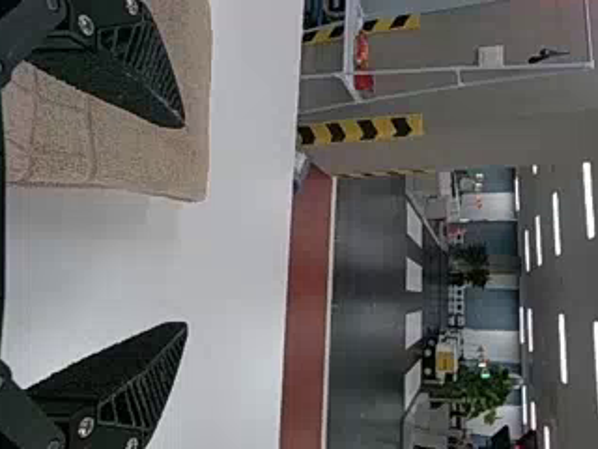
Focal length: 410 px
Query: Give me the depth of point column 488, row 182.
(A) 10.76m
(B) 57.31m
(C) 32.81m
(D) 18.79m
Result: A
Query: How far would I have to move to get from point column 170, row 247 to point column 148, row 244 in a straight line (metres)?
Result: 0.03m
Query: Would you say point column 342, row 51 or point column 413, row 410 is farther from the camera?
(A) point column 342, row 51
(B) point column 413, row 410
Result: B
